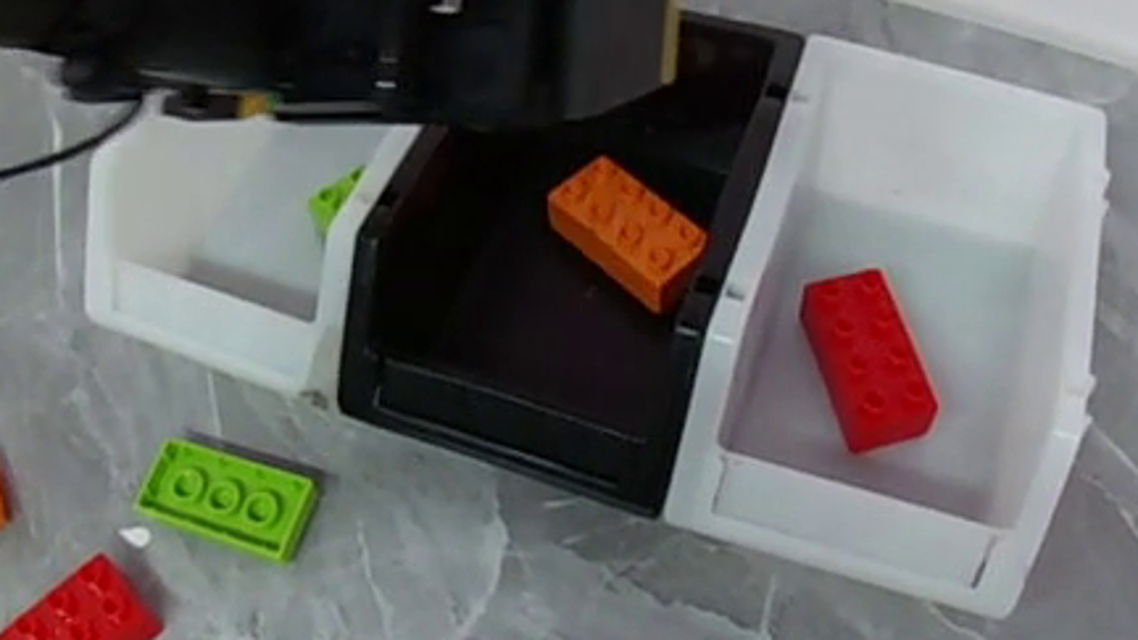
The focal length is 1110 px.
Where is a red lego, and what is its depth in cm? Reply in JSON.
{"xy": [854, 322], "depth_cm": 38.8}
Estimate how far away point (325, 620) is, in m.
0.368
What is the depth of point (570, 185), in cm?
44.1
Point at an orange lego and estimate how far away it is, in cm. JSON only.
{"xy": [612, 217], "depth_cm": 43.1}
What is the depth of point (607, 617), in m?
0.358
